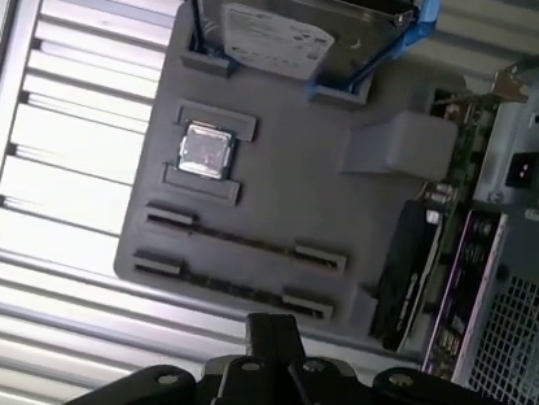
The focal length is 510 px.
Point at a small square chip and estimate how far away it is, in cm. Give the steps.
Pixel: (205, 151)
Edges: (199, 176), (211, 126)
Span in the image = sqrt((211 - 199)**2 + (176 - 126)**2) = 51 px
Real span ~ 3.5 cm
Depth = focal length * real span / span in the image = 510 * 3.5 / 51 = 35.0 cm
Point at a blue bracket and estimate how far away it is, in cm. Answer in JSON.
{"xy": [423, 20], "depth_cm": 21.2}
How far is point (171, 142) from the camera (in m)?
0.362
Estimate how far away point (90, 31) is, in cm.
37.0
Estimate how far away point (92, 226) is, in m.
0.378
